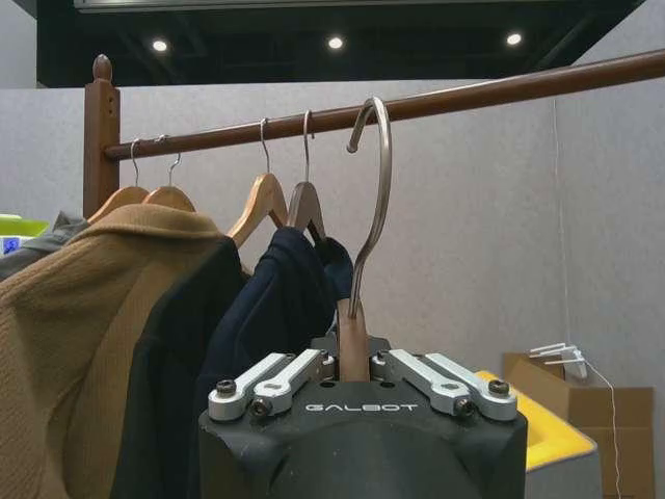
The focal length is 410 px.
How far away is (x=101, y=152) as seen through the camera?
22.33 inches

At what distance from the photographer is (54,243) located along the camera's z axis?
0.449m
